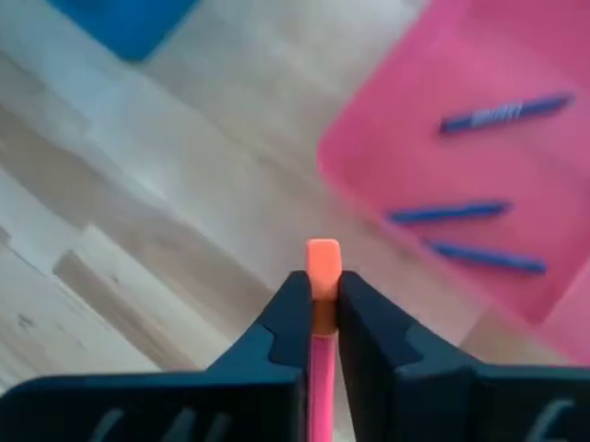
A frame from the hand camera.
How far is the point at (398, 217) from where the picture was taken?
10.7 inches
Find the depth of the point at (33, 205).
11.4 inches
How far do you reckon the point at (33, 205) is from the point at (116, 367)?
5.2 inches
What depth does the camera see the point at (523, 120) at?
10.9 inches
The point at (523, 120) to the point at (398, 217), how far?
4.4 inches
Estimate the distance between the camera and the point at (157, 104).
11.6 inches
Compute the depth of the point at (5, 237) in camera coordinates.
11.2 inches
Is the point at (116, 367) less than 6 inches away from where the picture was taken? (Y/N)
N
